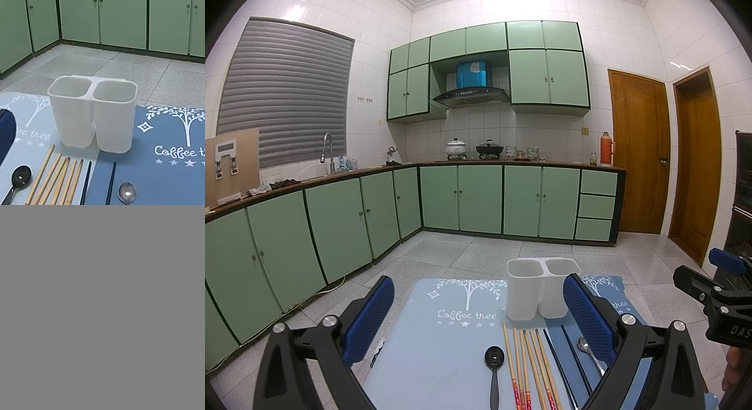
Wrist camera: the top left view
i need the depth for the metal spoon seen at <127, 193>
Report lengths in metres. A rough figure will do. The depth is 0.37 metres.
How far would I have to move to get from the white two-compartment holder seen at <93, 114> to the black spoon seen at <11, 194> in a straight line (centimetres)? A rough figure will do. I'd say 20 centimetres.
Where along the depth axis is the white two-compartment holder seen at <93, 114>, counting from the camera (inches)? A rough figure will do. The white two-compartment holder seen at <93, 114> sits about 17 inches away.
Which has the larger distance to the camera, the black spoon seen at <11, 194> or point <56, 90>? Looks like point <56, 90>.
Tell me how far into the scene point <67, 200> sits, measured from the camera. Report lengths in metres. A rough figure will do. I'd estimate 0.36 metres.
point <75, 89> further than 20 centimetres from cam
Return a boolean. True
